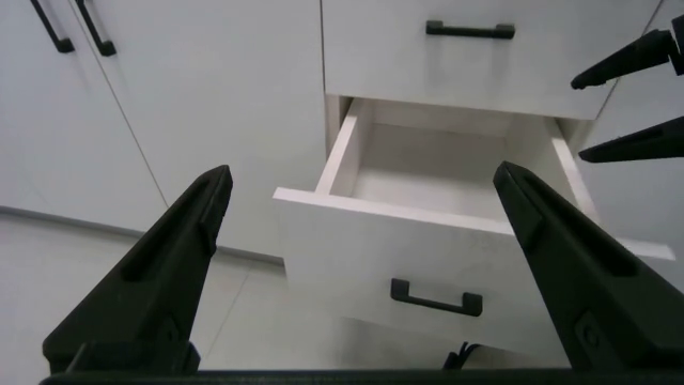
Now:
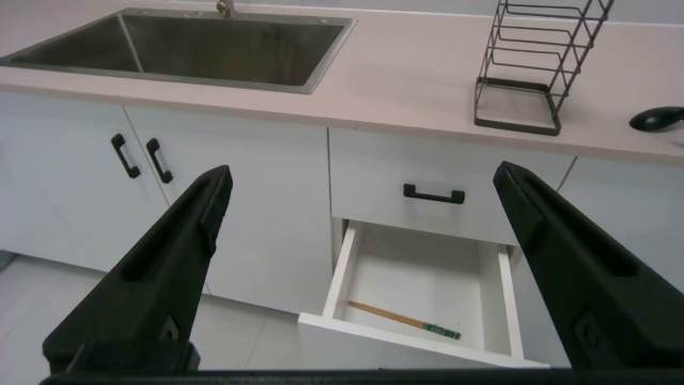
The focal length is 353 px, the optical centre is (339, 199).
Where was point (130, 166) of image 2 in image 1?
[60, 37]
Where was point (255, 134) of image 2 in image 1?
out of view
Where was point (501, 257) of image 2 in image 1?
[556, 142]
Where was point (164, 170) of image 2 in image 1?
[103, 39]
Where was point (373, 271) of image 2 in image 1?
[380, 183]
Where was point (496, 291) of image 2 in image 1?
[552, 184]
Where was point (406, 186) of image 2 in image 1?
[430, 23]
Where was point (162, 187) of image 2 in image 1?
[105, 69]
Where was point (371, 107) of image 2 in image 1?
out of view
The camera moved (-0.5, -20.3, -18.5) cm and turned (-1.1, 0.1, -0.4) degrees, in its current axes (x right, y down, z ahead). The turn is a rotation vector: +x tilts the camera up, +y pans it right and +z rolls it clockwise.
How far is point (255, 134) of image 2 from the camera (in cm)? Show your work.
In image 1: out of view, so can't triangulate
Depth ≈ 60.5 cm
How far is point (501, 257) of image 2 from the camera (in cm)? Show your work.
In image 1: (556, 142)
Lens distortion: small
With the camera's turn undone = (556, 142) rotated by (1.1, -0.1, 0.4) degrees = (556, 137)
Disparity in y = 137 - 257 = -120 px
Pixels from centre = 137 - 199 = -62 px
Depth = (focal length * move down - pixels from centre * move ahead) / disparity = (353 * (-20.3) - (-62) * (-18.5)) / (-120) = (-7165.9 - 1147) / (-120) = -8312.9 / (-120) = 69.3 cm
